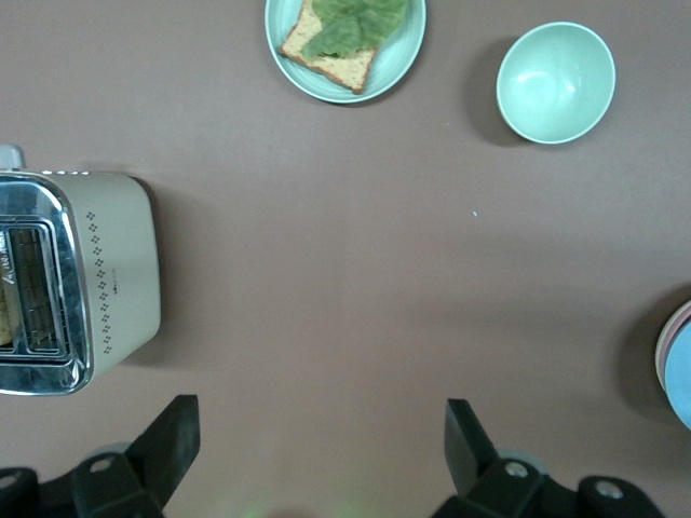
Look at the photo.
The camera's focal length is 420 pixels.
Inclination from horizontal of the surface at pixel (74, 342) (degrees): 6 degrees
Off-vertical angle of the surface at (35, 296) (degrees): 71 degrees
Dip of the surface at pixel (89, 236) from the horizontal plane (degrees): 88 degrees
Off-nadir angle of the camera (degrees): 11 degrees
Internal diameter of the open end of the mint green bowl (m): 0.123 m
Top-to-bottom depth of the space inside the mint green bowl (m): 0.041 m
